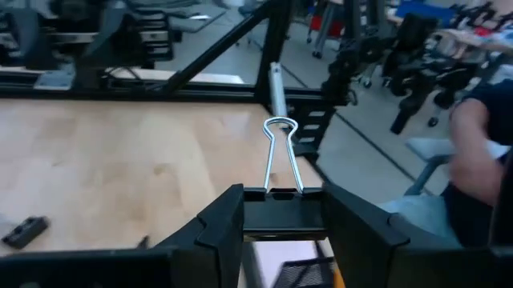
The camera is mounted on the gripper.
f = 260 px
Looking through the camera, the black binder clip at pixel <282, 212> is about 0.099m away.
The sideways correction needed to align the end effector with the black binder clip at pixel <282, 212> is 0.001m to the left.
